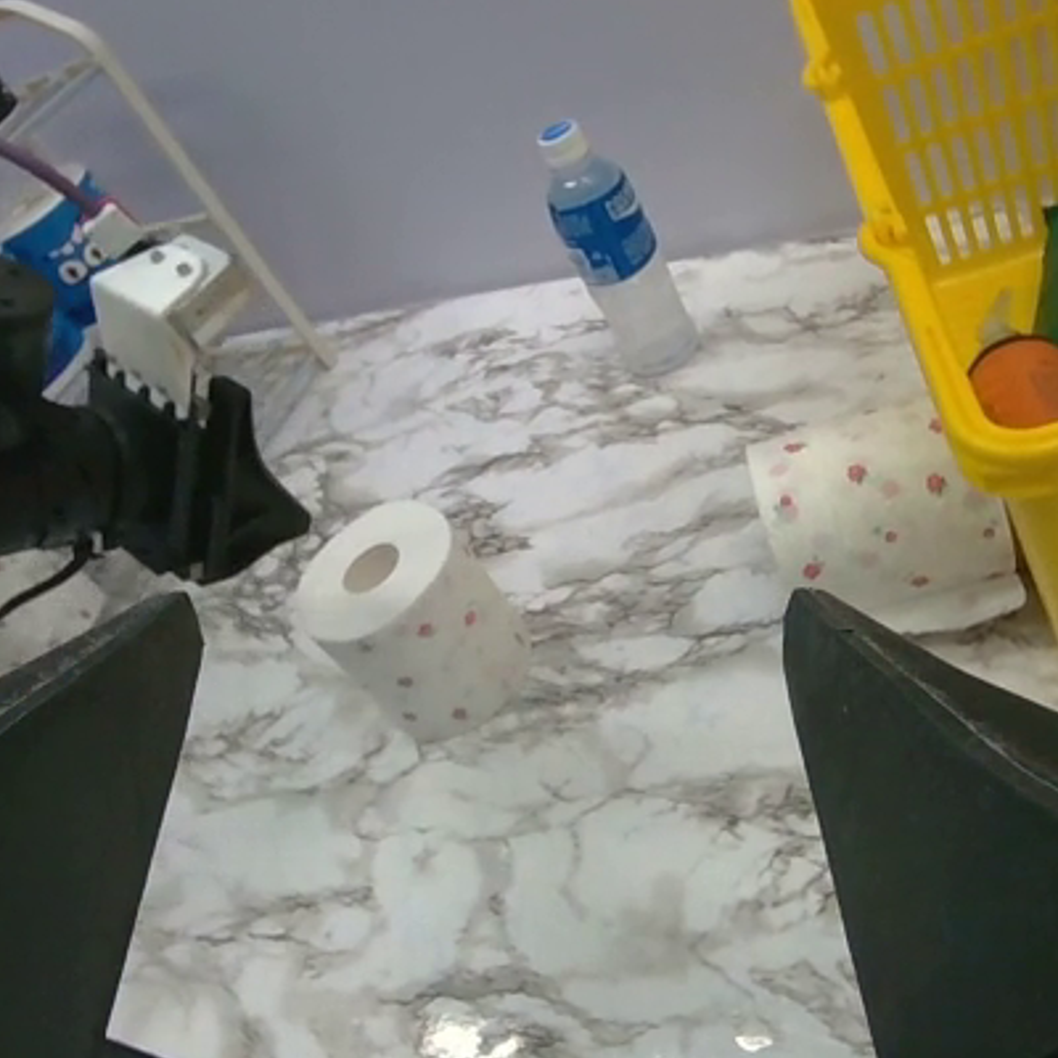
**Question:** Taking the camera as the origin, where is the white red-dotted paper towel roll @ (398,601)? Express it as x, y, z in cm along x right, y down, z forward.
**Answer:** (-7.3, 6.9, 60.1)

